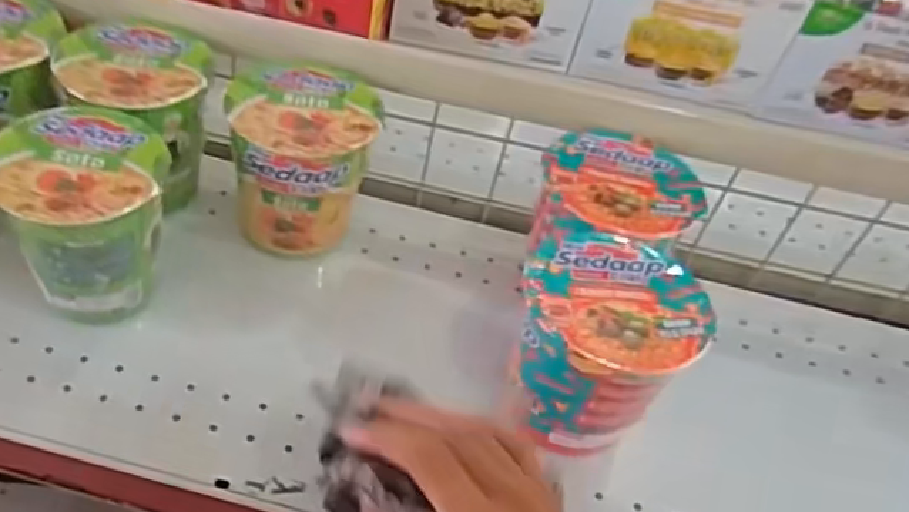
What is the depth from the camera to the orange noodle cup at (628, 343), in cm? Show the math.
Edge pixels: (592, 236), (592, 455)
True size parallel to the image plane: about 13.9 cm
Apparent size = 455 - 236 = 219 px
Focal length: about 810 px
Distance = focal length * true size / apparent size = 810 * 13.9 / 219 = 51.4 cm
